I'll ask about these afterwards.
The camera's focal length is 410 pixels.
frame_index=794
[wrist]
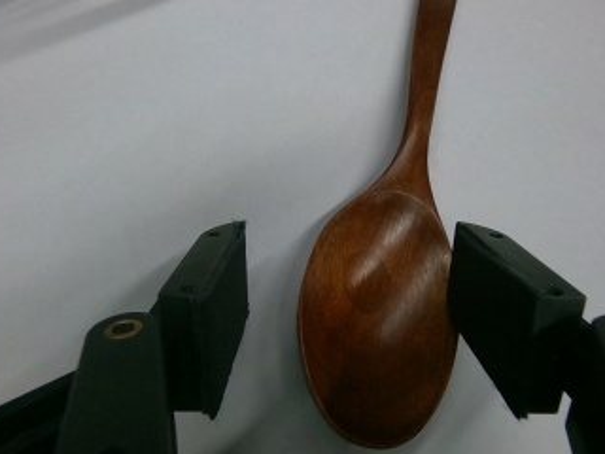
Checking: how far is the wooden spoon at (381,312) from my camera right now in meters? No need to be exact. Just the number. 0.09
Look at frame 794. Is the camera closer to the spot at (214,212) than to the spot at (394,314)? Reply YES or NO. NO
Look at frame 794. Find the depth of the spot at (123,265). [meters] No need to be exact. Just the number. 0.11
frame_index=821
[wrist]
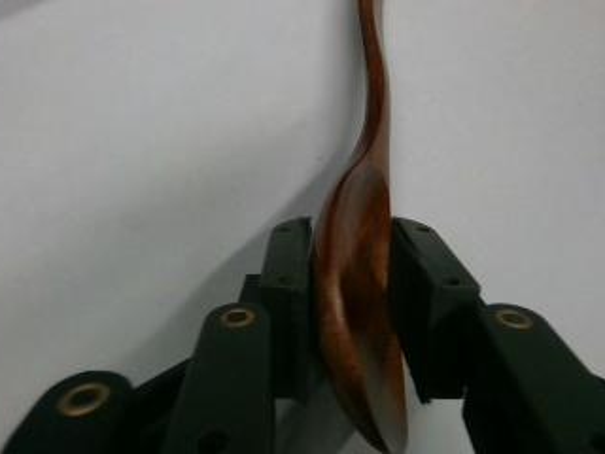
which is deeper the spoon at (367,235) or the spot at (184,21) spot at (184,21)
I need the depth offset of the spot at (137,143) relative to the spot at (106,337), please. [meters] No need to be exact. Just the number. 0.02
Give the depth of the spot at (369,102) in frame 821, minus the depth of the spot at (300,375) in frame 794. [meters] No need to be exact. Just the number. 0.03
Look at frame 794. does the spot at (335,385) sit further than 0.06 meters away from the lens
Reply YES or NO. YES
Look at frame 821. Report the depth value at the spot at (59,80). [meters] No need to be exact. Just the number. 0.13
